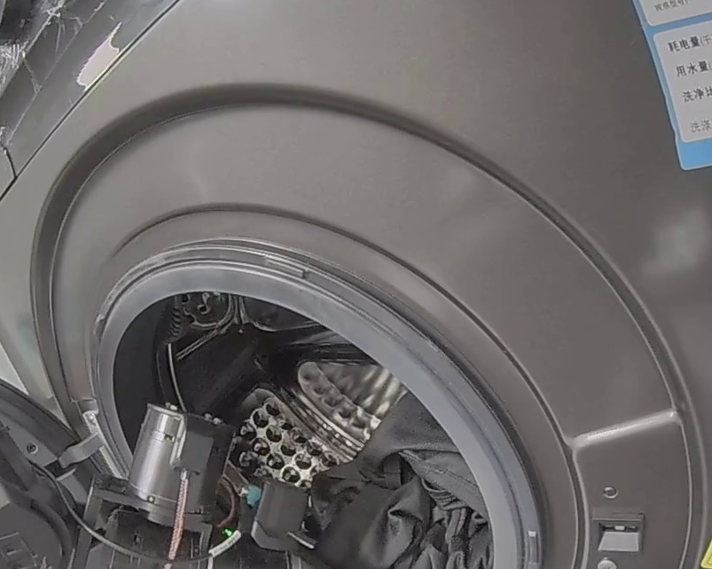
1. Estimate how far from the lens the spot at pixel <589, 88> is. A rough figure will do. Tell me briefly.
Estimated at 5 inches.
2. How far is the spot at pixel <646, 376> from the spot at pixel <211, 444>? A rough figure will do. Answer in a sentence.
They're about 8 inches apart.
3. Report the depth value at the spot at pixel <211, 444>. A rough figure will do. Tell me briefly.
Around 9 inches.
